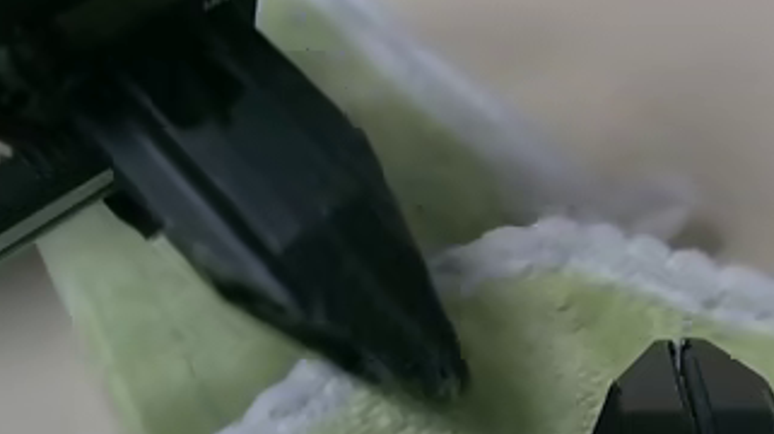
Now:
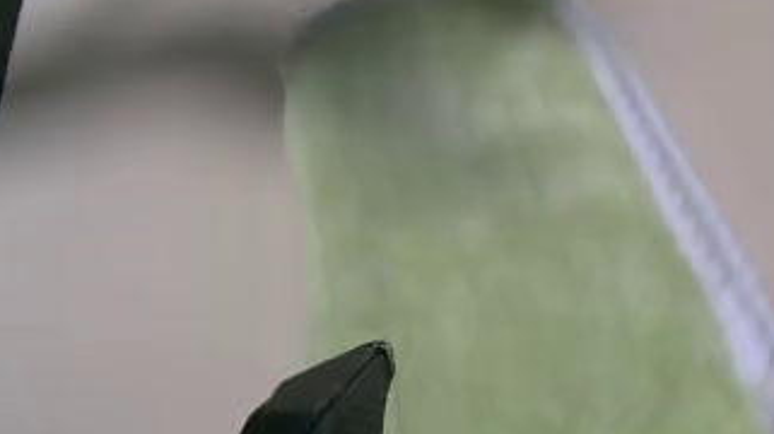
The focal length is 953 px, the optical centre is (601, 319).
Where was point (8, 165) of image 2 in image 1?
out of view
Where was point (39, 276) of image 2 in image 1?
out of view
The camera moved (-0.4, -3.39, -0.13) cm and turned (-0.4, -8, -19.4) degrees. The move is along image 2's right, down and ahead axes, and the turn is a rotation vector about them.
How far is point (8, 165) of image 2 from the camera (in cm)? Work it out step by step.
In image 1: out of view, so can't triangulate
Depth by eye ≈ 31.1 cm
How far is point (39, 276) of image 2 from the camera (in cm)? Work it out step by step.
In image 1: out of view, so can't triangulate
Depth by eye ≈ 27.6 cm
